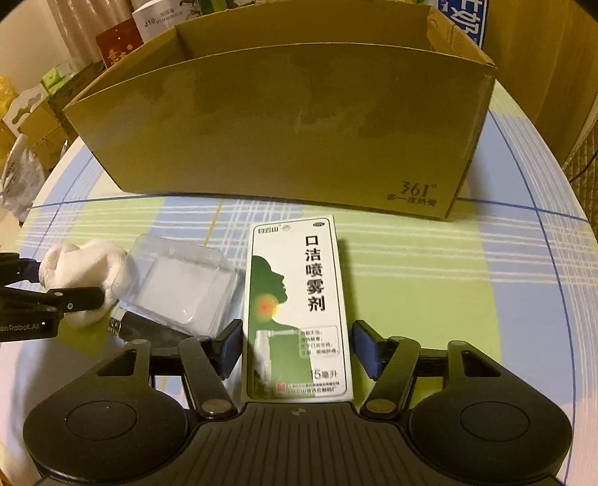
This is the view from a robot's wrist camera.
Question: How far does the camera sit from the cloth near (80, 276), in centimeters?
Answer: 17.0 cm

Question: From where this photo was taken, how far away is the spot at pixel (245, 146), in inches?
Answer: 7.0 in

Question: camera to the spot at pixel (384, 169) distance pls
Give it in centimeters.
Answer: 16.7 cm

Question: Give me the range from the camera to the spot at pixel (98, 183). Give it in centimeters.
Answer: 29.1 cm

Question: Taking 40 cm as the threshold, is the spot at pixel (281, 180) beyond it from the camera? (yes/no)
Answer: No

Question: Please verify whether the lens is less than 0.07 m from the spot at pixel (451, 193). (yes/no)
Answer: No

